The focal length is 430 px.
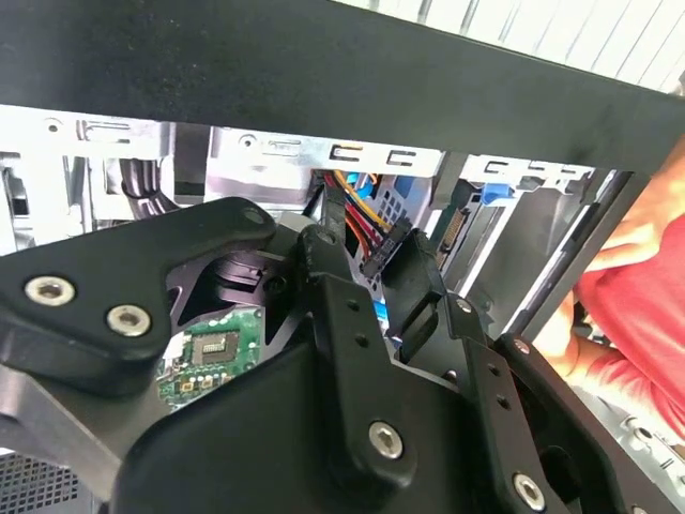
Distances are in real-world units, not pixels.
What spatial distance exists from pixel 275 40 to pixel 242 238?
0.05 meters

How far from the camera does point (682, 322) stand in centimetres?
59.9

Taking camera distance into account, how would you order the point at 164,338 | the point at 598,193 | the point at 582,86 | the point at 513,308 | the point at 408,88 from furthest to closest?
1. the point at 513,308
2. the point at 598,193
3. the point at 582,86
4. the point at 408,88
5. the point at 164,338

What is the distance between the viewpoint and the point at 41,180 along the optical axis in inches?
4.59

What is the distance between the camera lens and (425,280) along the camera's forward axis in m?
0.13

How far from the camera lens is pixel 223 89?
10.9 cm

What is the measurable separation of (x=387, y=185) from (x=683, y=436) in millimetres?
753

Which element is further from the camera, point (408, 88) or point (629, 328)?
point (629, 328)

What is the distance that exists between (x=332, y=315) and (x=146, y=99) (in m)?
0.07

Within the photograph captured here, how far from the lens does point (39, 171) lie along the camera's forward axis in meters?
0.12

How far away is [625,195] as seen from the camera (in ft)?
0.71

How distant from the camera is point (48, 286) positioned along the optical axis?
0.06m

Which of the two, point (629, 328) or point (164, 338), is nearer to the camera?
point (164, 338)

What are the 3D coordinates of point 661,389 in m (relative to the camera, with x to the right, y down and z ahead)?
(0.517, 0.216, 0.675)

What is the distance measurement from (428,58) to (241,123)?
59 mm

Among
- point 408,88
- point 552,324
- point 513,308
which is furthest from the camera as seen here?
point 552,324

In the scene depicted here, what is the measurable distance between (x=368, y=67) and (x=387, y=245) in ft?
0.19

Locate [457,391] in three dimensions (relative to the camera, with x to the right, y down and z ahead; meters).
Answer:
(0.025, 0.029, 0.090)

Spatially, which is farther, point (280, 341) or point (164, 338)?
point (280, 341)

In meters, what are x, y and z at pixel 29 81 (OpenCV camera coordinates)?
(-0.068, -0.038, 0.092)

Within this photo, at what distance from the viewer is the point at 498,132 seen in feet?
0.51

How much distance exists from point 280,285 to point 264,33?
0.06 metres

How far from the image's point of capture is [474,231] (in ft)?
0.71
